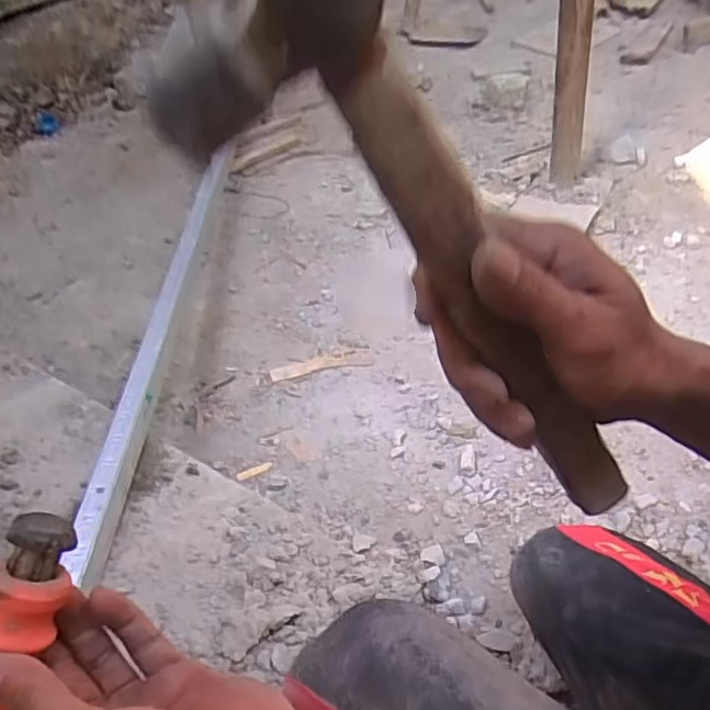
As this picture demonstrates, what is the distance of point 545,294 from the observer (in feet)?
0.85

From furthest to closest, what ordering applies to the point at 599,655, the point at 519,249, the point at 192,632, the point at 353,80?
the point at 192,632
the point at 599,655
the point at 519,249
the point at 353,80

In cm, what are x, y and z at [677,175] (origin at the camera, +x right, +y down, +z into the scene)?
(71.8, -37.7, 147.1)

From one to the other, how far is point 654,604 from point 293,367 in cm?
81.0

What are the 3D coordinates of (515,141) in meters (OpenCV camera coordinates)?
(0.396, -0.480, 1.657)

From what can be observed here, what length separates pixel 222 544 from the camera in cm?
81.7

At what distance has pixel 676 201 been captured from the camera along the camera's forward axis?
1409 millimetres

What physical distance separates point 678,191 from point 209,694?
1.47m

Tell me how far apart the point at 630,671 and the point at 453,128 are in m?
1.45

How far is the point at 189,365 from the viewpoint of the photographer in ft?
4.08

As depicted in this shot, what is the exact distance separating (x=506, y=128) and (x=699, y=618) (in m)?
1.41

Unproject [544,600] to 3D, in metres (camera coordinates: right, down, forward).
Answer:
(0.193, 0.249, 0.599)

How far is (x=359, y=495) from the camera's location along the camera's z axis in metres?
0.98

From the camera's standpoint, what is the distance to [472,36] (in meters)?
2.24

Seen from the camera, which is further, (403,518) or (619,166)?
(619,166)

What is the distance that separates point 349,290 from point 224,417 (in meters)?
0.39

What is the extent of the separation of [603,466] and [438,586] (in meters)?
0.56

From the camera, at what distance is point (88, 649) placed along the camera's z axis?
11.54 inches

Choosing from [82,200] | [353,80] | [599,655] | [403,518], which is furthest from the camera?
[82,200]

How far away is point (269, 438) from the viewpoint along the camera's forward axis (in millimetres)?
1095

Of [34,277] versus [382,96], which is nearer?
[382,96]

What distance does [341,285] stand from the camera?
139.1 cm

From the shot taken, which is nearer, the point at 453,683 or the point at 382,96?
the point at 382,96
